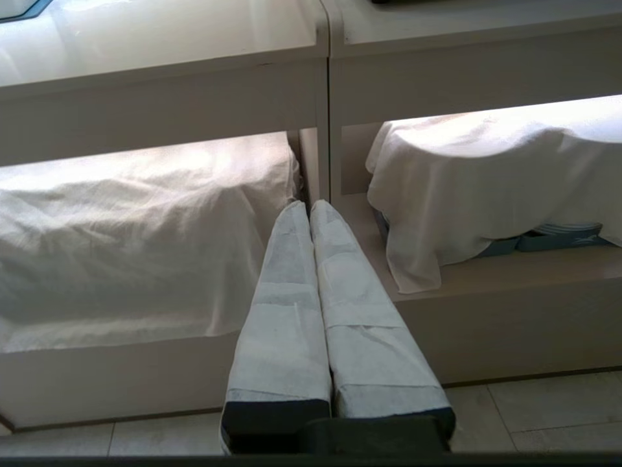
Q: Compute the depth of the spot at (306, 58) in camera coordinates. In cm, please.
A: 48.0 cm
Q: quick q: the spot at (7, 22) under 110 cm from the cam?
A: yes
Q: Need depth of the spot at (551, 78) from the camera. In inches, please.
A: 21.2 in
